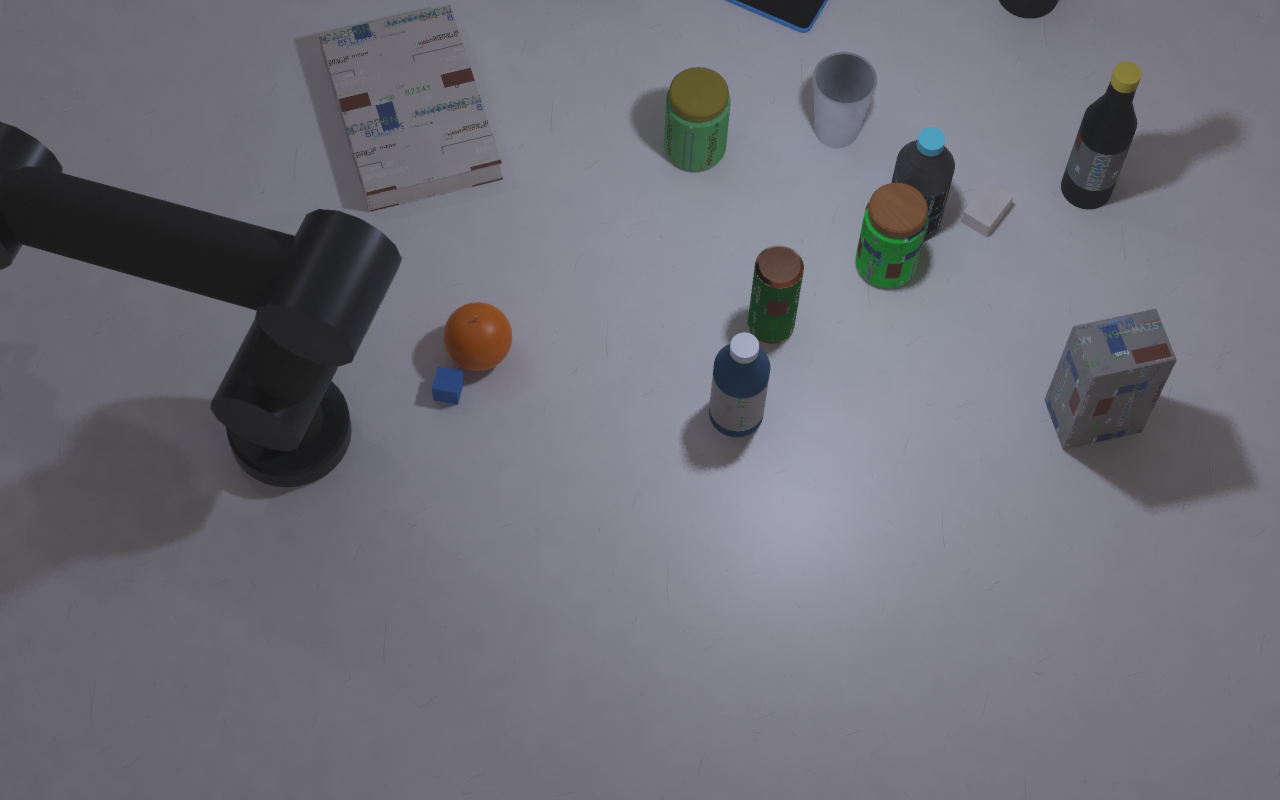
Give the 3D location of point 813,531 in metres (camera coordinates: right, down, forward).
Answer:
(0.187, 0.142, 2.470)

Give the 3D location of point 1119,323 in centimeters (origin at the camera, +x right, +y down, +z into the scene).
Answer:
(50.2, -8.0, 239.9)

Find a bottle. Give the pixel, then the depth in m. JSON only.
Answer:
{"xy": [739, 386], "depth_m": 2.419}

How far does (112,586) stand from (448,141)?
63.9 cm

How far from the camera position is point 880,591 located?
244.0 centimetres

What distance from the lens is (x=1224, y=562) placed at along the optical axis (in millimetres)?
2463

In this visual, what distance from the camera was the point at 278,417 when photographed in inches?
91.98

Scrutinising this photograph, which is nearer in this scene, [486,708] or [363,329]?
[363,329]

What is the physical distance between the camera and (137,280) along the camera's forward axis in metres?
2.594

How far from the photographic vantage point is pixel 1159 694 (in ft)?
7.853

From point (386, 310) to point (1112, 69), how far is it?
0.920 meters

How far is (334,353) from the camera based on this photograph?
2.150 metres

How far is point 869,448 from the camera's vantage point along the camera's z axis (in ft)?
8.257

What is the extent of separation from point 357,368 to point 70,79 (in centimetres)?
52.7

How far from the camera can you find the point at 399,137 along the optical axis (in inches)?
104.22

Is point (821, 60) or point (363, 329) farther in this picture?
point (821, 60)

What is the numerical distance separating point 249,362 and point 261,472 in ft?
0.533

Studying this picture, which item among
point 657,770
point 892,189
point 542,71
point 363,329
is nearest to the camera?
point 363,329
